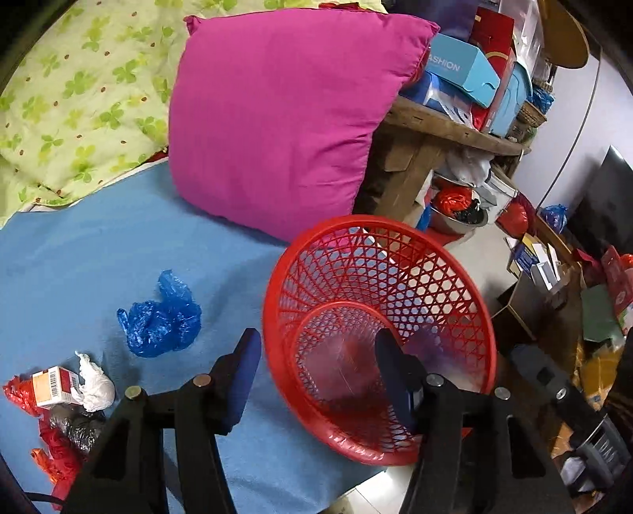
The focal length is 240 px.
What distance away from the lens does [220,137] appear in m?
0.263

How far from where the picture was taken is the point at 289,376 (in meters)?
0.146

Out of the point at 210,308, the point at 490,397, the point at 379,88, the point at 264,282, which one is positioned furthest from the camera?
the point at 264,282

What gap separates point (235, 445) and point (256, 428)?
33 millimetres

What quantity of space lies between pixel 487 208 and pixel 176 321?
1673 mm

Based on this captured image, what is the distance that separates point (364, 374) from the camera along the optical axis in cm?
28.4

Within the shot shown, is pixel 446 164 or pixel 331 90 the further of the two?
pixel 446 164

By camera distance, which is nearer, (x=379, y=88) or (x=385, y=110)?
(x=379, y=88)

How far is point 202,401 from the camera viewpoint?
64 mm

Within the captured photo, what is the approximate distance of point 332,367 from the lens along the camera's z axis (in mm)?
285

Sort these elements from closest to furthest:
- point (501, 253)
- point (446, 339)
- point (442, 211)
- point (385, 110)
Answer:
point (385, 110)
point (446, 339)
point (442, 211)
point (501, 253)

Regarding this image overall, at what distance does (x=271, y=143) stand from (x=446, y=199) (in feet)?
3.406

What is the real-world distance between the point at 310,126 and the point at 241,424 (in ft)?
1.093

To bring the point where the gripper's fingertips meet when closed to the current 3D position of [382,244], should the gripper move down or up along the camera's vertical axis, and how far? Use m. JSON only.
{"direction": "up", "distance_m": 0.067}

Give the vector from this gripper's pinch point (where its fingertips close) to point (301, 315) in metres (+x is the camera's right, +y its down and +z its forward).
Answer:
(-0.019, 0.022, 0.177)

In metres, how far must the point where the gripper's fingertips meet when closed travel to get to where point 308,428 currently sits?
0.063

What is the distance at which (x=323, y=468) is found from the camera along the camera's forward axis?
208 mm

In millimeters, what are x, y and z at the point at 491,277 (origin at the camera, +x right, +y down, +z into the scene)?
(979, 36, 1100)

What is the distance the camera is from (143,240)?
0.347 m

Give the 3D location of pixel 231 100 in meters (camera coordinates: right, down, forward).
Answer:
(-0.103, -0.209, 0.230)

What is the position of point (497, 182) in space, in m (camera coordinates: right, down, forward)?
(1.189, -0.580, 1.186)

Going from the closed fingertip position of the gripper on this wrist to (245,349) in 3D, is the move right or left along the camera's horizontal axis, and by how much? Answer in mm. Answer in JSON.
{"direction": "left", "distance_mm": 30}

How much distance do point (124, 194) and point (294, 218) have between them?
0.458 m

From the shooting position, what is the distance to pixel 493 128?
1.861ft

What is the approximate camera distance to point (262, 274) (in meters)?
0.350

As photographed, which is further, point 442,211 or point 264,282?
point 442,211

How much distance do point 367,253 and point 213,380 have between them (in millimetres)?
250
